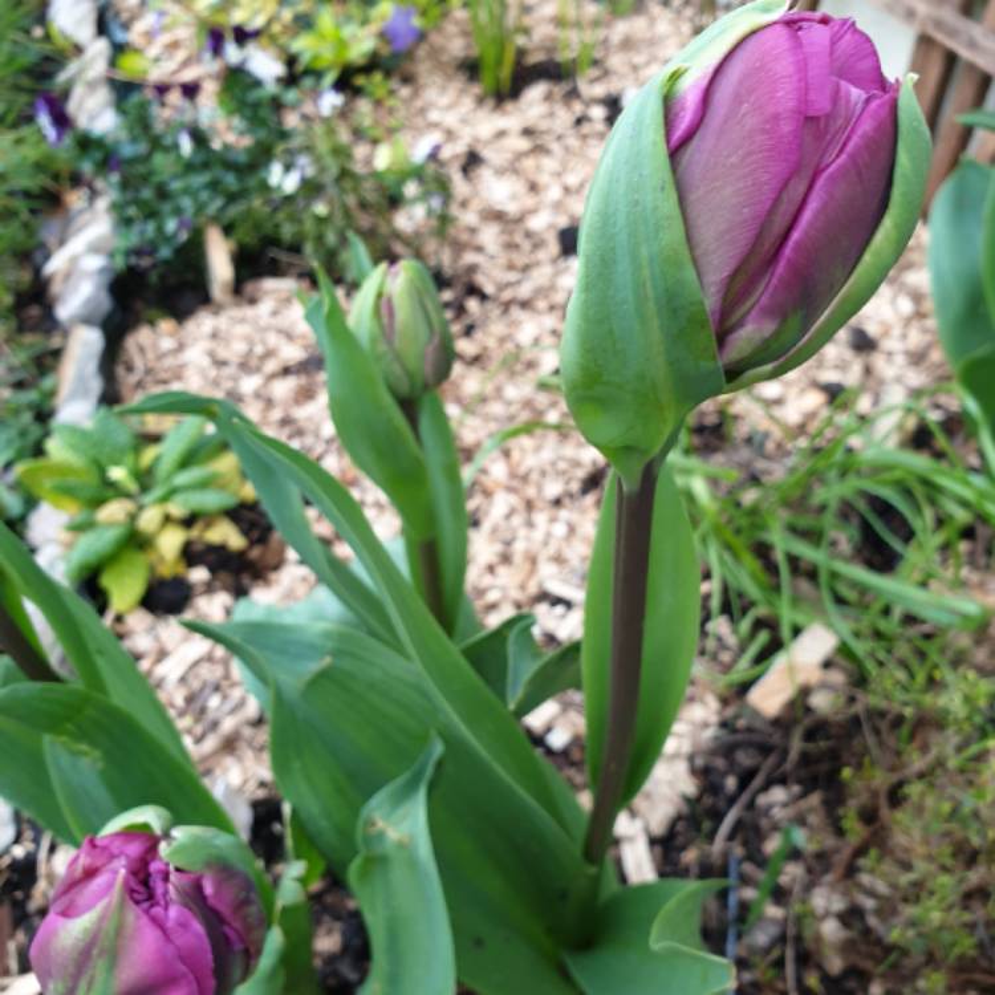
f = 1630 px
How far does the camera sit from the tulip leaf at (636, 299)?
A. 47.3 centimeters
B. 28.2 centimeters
B
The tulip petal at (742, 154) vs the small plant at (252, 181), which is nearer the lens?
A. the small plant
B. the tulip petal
B
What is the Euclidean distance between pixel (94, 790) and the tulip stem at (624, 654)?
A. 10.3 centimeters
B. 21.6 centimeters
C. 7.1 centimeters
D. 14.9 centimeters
D
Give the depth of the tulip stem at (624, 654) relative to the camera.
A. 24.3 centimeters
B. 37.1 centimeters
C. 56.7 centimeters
B
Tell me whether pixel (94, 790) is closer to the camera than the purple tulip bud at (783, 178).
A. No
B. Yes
A
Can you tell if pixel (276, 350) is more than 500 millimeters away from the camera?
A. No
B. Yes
B
